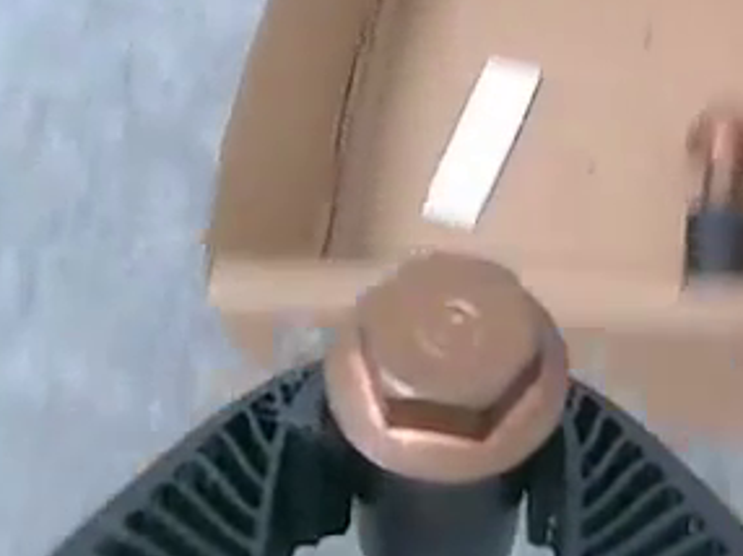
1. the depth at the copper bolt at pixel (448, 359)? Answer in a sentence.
In this image, the depth of the copper bolt at pixel (448, 359) is roughly 10.9 cm.
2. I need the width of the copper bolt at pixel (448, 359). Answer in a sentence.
For the copper bolt at pixel (448, 359), the width is 2.2 cm.
